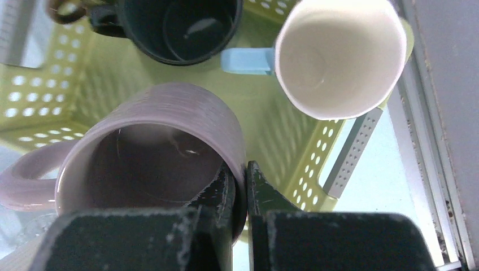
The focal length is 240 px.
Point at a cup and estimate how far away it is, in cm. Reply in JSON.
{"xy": [335, 58], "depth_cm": 23.2}
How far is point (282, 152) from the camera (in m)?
0.273
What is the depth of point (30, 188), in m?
0.116
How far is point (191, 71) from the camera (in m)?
0.264
